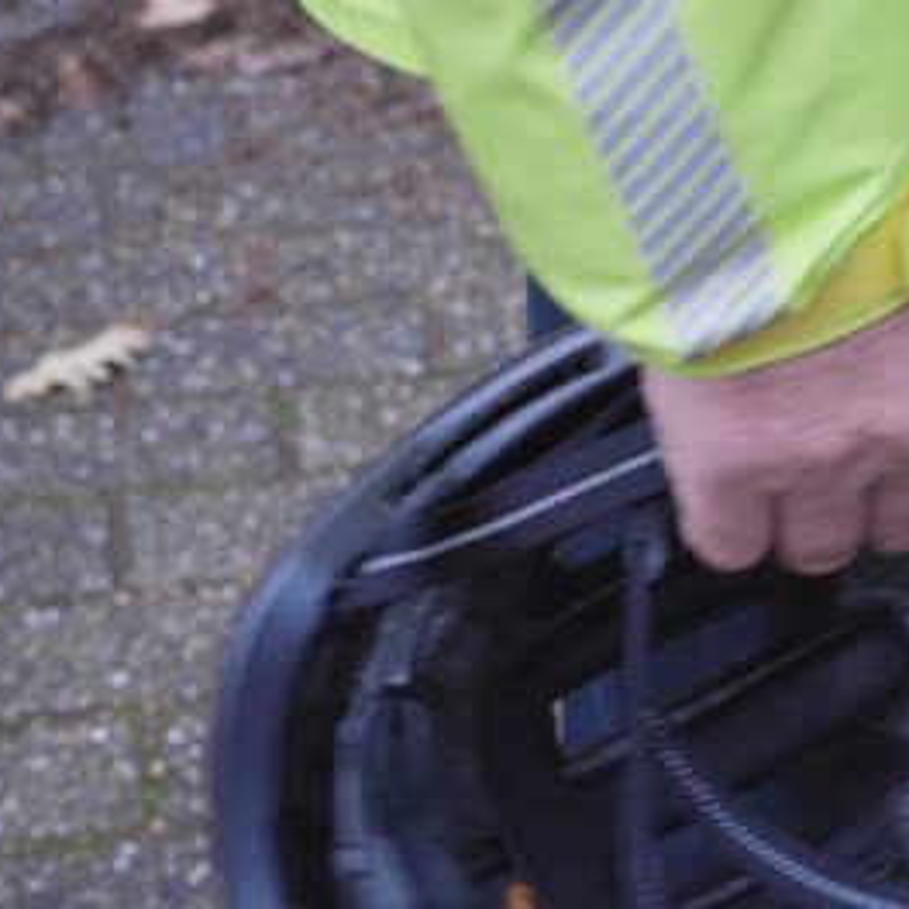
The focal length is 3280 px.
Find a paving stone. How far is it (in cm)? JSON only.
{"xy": [284, 352], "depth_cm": 197.2}
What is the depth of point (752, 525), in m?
0.975
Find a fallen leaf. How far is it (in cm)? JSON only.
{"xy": [80, 366], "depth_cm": 193.4}
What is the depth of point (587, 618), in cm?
110.7
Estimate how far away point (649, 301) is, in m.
0.928
